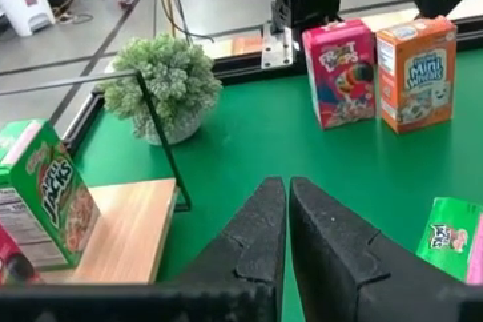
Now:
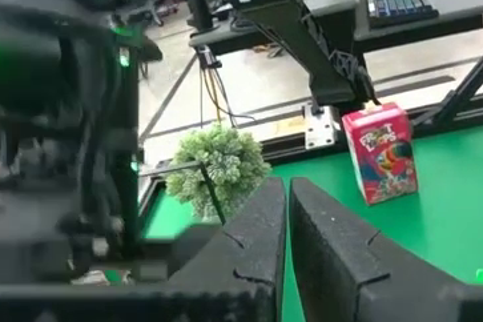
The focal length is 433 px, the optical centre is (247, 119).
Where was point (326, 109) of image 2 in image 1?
[286, 29]
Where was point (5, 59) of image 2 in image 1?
moved
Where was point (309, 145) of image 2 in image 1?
[265, 65]
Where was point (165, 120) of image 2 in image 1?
[120, 39]
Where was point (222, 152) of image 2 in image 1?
[168, 64]
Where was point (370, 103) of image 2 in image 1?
[334, 21]
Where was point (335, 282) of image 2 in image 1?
on the gripper
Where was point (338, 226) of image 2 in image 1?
on the gripper
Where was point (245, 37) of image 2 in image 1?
out of view
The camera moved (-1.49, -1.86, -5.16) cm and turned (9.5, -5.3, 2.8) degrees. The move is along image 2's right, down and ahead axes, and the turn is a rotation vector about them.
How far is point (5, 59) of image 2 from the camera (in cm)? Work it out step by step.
Match in image 1: it moved, so can't triangulate
Estimated depth ≈ 18.5 cm
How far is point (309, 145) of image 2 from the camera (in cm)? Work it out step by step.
Match in image 1: (265, 65)
Lens distortion: small
Corrected for the turn = (265, 65) rotated by (-9.5, 5.3, -2.8) degrees = (304, 135)
Parallax in y = 135 − 145 = -10 px
Pixels from centre = 135 − 119 = 16 px
Depth = (focal length × move down − pixels from centre × move ahead) ÷ parallax = (433 × (-1.86) − 16 × (-5.16)) ÷ (-10) = (-805.38 − (-82.56)) ÷ (-10) = -722.82 ÷ (-10) = 72.3 cm
